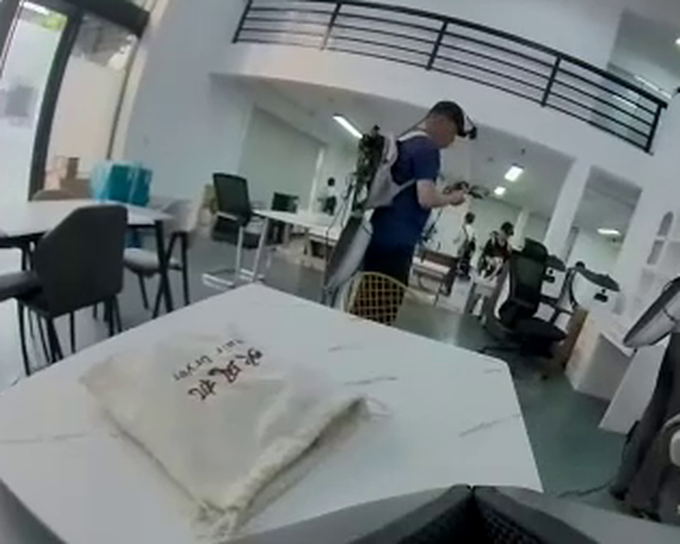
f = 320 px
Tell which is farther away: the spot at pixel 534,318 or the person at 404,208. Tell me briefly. The spot at pixel 534,318 lies farther out.
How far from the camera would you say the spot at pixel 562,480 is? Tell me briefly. It's 1.18 m away.
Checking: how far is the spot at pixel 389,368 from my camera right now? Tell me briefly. 0.61 m.
